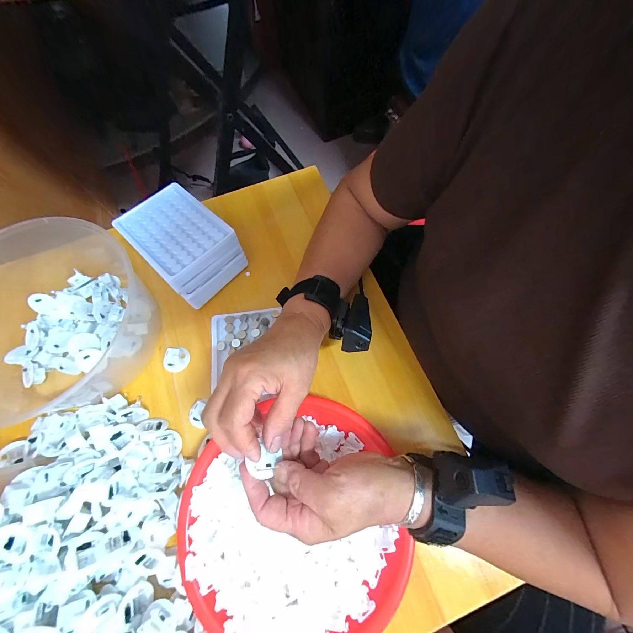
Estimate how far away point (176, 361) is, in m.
0.35
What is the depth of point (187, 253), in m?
0.34
